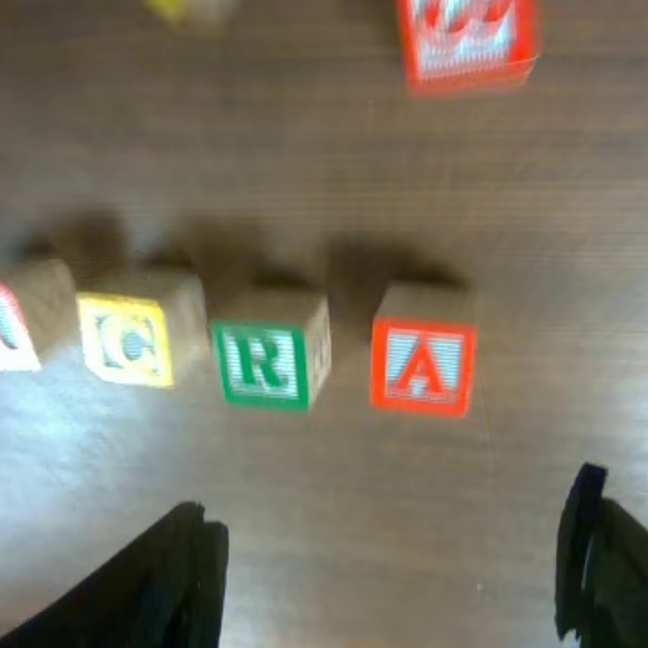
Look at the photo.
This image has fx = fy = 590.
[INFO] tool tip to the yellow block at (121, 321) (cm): 12
